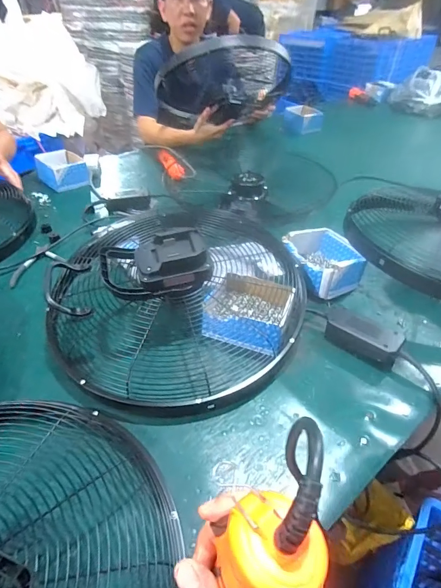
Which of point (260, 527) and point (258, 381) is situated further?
point (258, 381)

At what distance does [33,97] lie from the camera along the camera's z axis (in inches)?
73.01

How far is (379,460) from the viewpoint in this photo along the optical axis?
43.7 cm

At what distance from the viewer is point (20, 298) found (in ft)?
2.288

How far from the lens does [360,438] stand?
46.3 centimetres

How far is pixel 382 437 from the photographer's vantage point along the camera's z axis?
46.1 cm

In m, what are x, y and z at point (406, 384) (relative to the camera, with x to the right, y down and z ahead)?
(0.281, 0.137, 0.532)

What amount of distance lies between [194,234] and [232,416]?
0.285 metres

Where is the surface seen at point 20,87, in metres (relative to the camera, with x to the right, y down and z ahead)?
(-1.021, -1.057, 1.801)

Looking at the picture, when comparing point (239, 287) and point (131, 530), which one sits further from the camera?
point (239, 287)

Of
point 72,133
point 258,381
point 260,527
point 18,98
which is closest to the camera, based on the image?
point 260,527

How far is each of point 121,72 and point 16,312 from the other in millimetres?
2368

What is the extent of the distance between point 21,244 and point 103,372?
0.461 meters

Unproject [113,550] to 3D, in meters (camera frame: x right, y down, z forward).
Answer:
(-0.114, 0.273, 0.375)

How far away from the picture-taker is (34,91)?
6.059 ft

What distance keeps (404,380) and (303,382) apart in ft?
0.511

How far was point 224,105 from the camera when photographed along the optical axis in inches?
46.49

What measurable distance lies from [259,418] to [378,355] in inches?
8.46

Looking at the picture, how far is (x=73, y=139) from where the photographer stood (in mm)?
2090

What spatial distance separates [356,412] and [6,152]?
4.237 ft

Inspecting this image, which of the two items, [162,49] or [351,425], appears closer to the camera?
[351,425]

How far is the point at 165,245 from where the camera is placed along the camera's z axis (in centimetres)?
57.8

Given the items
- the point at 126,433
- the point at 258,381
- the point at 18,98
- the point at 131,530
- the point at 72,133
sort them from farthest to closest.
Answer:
the point at 72,133, the point at 18,98, the point at 258,381, the point at 126,433, the point at 131,530
